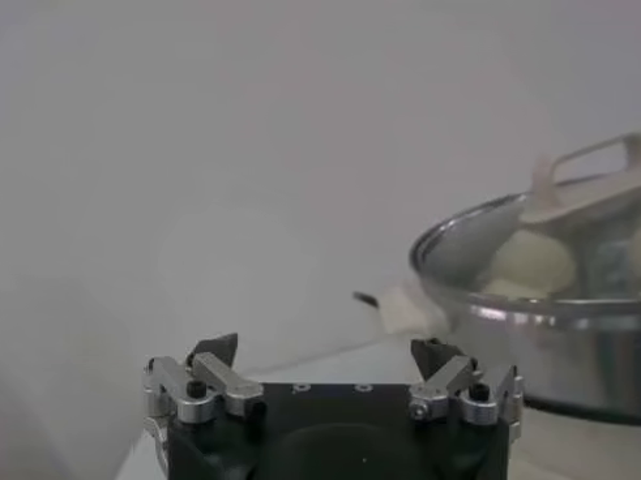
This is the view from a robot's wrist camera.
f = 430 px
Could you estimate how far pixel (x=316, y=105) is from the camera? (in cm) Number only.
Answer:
59.6
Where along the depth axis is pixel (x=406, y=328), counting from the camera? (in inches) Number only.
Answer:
11.8
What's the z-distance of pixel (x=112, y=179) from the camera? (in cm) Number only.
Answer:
60.9
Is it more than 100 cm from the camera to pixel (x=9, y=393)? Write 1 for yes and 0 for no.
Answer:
0
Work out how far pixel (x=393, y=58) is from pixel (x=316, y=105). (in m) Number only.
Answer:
0.118
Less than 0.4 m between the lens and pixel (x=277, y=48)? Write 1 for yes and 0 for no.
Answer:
0
